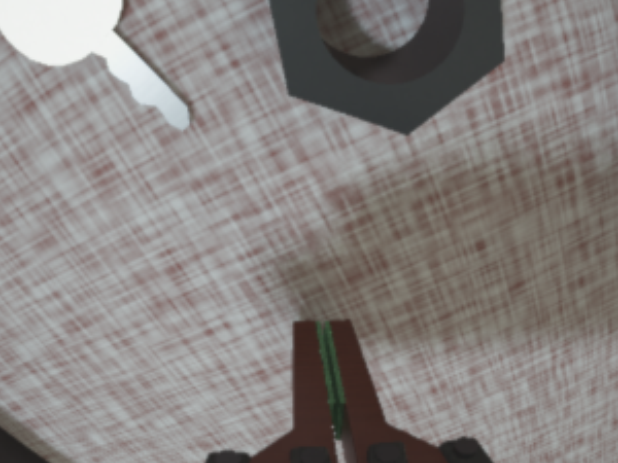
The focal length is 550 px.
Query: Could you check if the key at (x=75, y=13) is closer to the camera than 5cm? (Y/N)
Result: N.
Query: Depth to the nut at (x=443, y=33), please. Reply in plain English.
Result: The estimated depth of the nut at (x=443, y=33) from the camera is 9.2cm.
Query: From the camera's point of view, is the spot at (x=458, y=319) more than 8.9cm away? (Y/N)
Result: Y.
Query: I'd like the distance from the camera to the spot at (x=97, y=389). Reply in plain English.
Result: The spot at (x=97, y=389) lies at roughly 14.9cm from the camera.
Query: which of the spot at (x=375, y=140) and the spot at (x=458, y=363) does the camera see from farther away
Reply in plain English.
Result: Between the spot at (x=375, y=140) and the spot at (x=458, y=363), the more distant from the lens is the spot at (x=458, y=363).
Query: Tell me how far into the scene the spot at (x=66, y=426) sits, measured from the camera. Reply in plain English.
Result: The spot at (x=66, y=426) appears at a camera distance of 15.7cm.
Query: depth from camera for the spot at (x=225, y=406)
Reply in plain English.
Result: The distance from the camera to the spot at (x=225, y=406) is 15.6cm.
